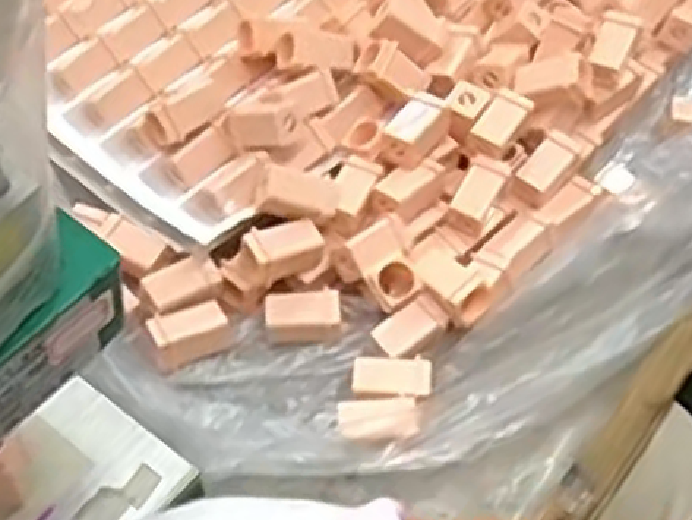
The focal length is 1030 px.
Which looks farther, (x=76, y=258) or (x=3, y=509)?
(x=3, y=509)

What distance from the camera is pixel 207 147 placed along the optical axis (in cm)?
50.4

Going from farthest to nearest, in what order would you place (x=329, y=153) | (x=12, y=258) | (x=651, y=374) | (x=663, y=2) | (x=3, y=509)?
1. (x=663, y=2)
2. (x=329, y=153)
3. (x=651, y=374)
4. (x=3, y=509)
5. (x=12, y=258)

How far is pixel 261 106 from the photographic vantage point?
503mm

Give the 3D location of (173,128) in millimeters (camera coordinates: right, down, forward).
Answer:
(-83, -63, 498)

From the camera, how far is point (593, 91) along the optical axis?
546 mm

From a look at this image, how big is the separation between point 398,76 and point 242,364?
167 millimetres

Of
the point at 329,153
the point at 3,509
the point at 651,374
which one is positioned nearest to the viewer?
the point at 3,509

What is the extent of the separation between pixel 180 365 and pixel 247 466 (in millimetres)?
74

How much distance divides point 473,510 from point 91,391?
17.3 cm

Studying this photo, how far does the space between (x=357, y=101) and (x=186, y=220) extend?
10.8 cm

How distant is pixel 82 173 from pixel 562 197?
0.795ft

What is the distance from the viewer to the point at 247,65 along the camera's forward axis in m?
0.539

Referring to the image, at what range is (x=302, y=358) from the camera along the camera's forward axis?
47.8 cm

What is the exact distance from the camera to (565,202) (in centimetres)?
53.3

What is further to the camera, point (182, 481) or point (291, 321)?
point (291, 321)

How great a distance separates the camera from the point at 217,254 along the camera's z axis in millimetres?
494

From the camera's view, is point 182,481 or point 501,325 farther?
point 501,325

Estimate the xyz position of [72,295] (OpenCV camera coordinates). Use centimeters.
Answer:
(-7.3, 0.9, 27.4)

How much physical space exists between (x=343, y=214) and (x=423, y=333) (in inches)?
2.74

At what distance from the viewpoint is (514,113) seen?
518 mm

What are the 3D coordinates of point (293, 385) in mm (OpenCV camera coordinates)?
(-24, 58, 476)

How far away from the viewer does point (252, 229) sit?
477mm
